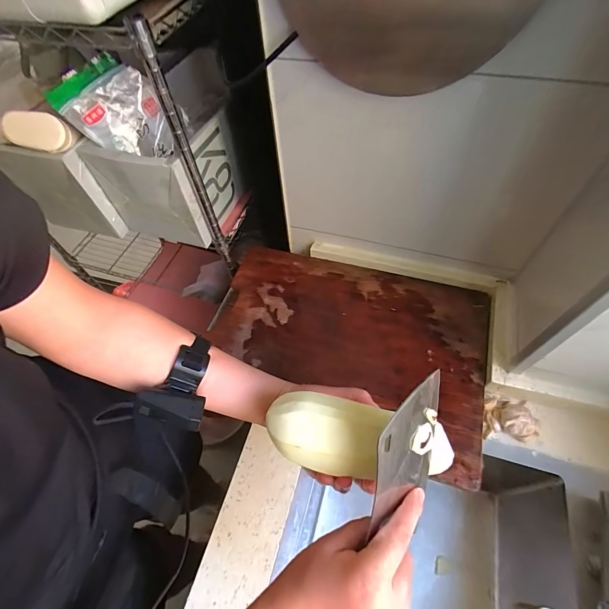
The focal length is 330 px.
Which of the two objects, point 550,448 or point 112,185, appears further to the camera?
point 112,185

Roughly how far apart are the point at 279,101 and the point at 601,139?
1.431 ft

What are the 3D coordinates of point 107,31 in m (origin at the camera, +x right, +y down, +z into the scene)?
(-0.217, -0.300, 0.364)

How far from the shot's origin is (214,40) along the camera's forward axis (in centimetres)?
52.8

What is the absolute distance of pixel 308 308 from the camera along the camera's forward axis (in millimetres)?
641

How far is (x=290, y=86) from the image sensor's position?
1.552 feet

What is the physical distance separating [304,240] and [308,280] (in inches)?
3.88

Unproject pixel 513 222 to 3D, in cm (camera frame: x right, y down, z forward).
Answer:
(37.3, -14.7, 59.1)

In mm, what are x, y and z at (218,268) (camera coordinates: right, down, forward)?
(-220, -93, 850)

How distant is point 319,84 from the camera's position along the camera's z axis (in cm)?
44.9

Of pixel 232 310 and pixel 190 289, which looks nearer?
pixel 232 310

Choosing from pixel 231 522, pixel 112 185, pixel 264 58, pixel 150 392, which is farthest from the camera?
pixel 112 185

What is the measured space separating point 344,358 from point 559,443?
1.179ft

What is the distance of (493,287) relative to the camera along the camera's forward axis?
2.042 ft

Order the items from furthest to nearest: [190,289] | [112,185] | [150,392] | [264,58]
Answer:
[190,289], [112,185], [264,58], [150,392]

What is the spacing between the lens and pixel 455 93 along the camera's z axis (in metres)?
0.398

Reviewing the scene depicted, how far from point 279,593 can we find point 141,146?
623 millimetres

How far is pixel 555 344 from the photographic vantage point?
43.3 cm

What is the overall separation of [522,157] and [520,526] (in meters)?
0.630

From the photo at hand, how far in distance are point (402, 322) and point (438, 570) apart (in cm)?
44.8

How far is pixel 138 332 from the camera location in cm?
35.9

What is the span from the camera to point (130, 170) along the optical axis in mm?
521

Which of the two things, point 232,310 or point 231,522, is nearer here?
point 231,522
